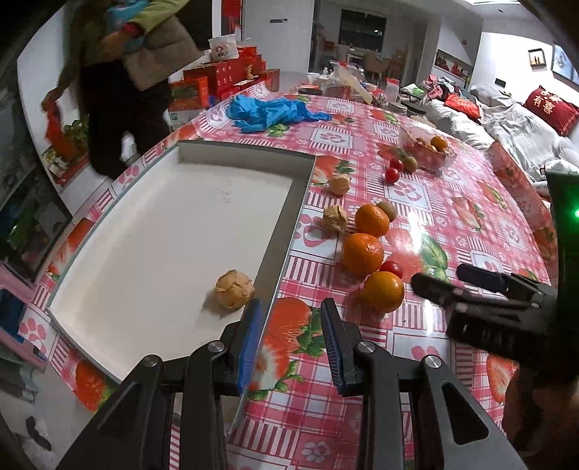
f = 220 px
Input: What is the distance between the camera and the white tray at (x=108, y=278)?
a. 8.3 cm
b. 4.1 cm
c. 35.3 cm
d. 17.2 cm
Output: d.
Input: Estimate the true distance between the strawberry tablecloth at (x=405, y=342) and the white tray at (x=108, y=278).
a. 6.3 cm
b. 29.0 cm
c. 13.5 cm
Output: b.
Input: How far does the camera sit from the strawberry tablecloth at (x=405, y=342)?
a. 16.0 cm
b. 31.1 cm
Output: a.
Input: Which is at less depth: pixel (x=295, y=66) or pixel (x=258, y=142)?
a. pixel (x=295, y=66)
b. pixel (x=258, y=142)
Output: b.
